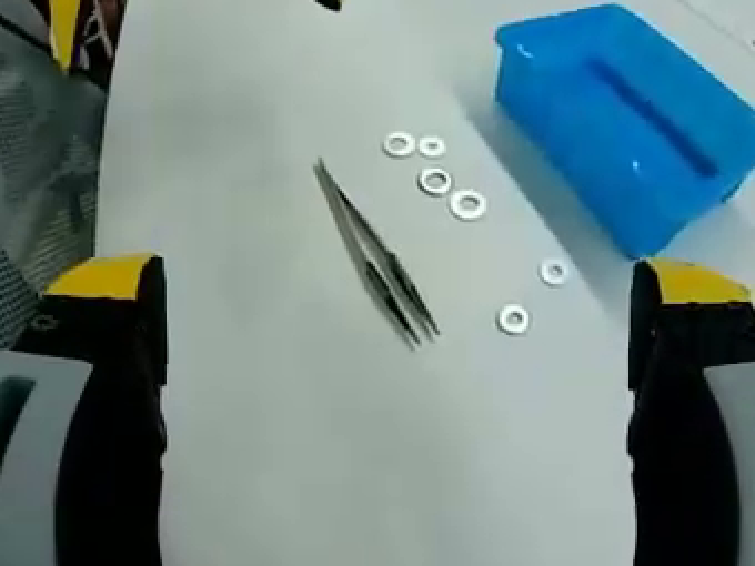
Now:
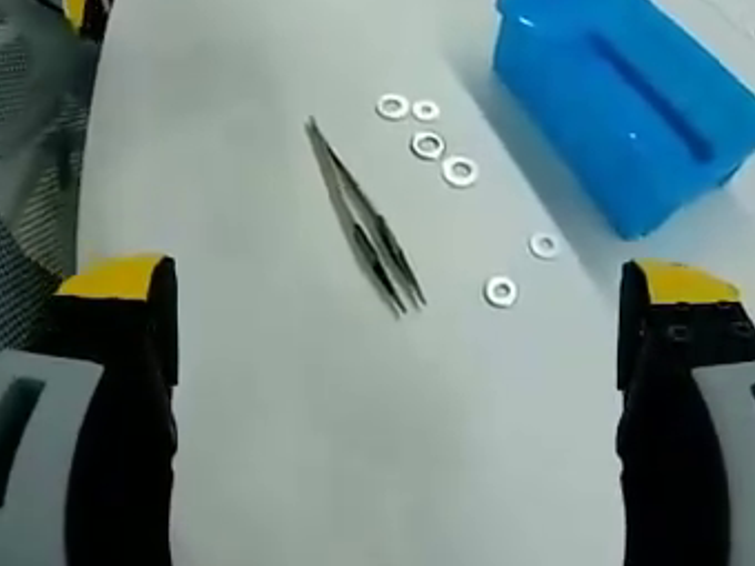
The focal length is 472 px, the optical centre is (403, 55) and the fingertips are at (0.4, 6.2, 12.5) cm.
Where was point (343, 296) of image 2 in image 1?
[356, 330]
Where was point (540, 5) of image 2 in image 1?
[540, 36]
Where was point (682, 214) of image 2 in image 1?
[688, 231]
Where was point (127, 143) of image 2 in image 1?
[134, 188]
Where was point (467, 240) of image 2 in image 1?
[478, 272]
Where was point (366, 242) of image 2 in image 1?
[379, 279]
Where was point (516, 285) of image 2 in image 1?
[528, 312]
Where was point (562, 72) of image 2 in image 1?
[565, 99]
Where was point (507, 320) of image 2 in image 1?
[520, 347]
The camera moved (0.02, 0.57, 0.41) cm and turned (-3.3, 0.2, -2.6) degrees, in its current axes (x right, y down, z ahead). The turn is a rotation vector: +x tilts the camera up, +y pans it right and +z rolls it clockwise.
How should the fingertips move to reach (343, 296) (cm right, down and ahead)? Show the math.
Match in image 1: (356, 330)
Lens distortion: too large to triangulate
Depth ~ 18.7 cm
Right of the camera ~ -2.7 cm
Down from the camera ~ 10.6 cm
From the fingertips = (right, down, depth) - fingertips = (-2.7, 10.6, 18.7) - (0.4, 6.2, 12.5) = (-3.1, 4.4, 6.2) cm
Would closing now pinch that exact spot? no
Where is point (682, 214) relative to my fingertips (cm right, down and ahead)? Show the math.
Match in image 1: (688, 231)
Lens distortion: too large to triangulate
Depth ~ 23.1 cm
Right of the camera ~ 16.4 cm
Down from the camera ~ 9.3 cm
From the fingertips = (right, down, depth) - fingertips = (16.4, 9.3, 23.1) - (0.4, 6.2, 12.5) = (16.0, 3.1, 10.6) cm
Would closing now pinch that exact spot? no
